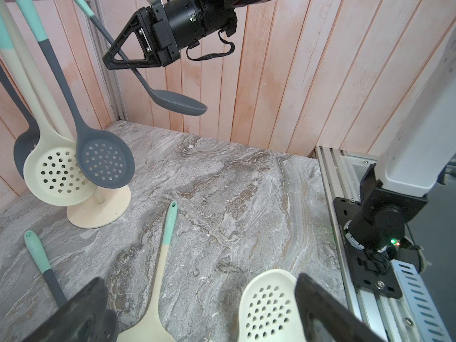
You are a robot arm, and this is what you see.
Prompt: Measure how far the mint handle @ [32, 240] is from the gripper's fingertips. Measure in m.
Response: approximately 0.424 meters

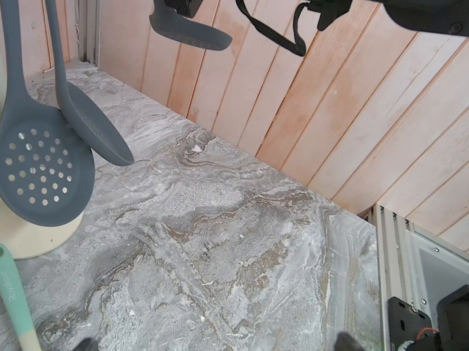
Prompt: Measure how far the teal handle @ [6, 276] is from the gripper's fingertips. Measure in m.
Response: approximately 0.310 meters

